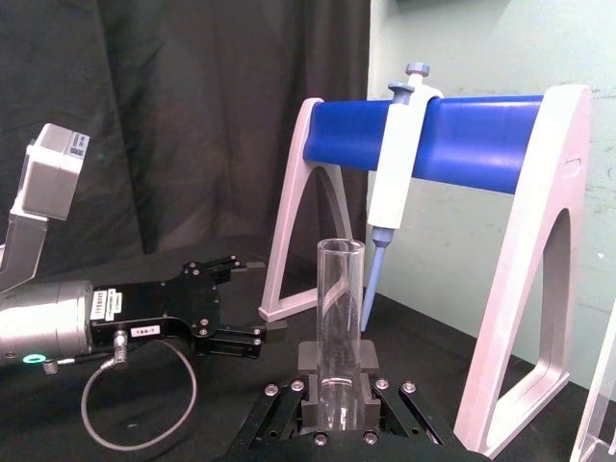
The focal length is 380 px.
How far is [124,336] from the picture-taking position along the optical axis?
0.28 m

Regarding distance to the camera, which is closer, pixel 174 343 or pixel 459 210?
pixel 174 343

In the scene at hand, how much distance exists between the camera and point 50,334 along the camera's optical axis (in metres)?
0.27

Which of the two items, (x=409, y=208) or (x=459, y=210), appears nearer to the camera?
(x=459, y=210)

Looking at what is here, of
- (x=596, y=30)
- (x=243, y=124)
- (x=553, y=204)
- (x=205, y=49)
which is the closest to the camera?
(x=553, y=204)

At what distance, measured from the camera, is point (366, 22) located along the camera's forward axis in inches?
30.47

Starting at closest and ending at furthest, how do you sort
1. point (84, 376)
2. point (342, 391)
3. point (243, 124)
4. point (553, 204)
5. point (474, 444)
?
point (342, 391) → point (553, 204) → point (474, 444) → point (84, 376) → point (243, 124)

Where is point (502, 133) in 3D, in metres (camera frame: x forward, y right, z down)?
(0.272, 0.141, -0.071)

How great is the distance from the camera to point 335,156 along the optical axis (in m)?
0.41

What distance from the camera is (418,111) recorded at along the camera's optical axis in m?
0.31

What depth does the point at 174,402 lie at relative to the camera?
0.36m

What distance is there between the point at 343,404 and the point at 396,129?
0.23 m

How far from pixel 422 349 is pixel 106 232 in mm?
555

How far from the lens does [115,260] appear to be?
0.69 metres

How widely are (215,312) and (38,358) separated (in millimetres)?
127

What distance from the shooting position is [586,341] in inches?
25.37

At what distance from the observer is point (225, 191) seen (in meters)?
0.79

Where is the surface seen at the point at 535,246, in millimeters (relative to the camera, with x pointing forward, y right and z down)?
(247, 150, 10)

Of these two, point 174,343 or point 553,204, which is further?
point 174,343

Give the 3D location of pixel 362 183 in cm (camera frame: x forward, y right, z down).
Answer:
(89.3, 12.9, -11.4)

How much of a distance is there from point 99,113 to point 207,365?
0.44 meters

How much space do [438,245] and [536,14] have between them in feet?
1.49

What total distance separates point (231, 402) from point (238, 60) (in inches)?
23.90
